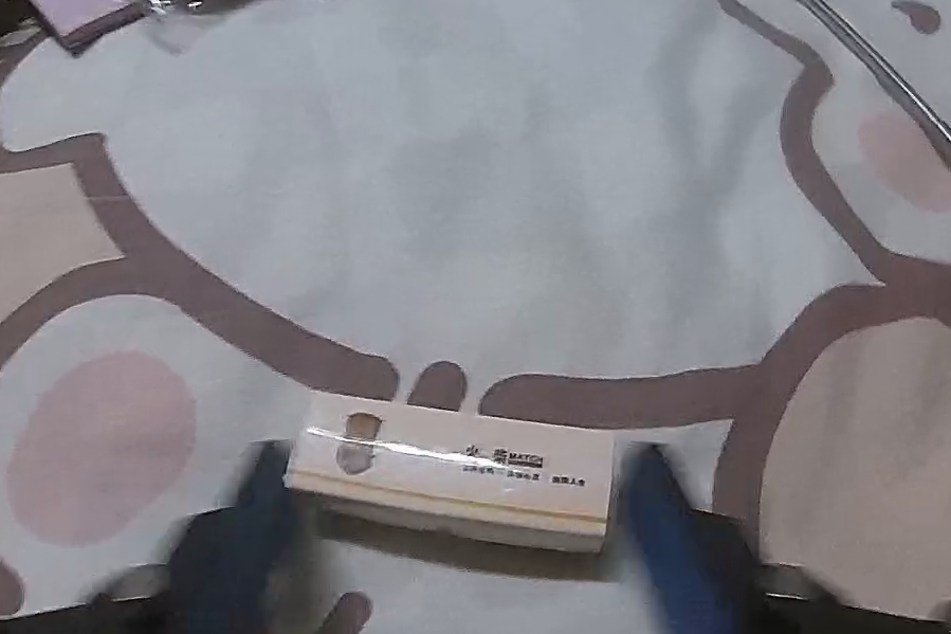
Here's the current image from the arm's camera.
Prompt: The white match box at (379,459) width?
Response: approximately 1.9 cm

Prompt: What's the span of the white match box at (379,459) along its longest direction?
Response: approximately 5.2 cm

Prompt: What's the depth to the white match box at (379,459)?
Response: approximately 10.2 cm

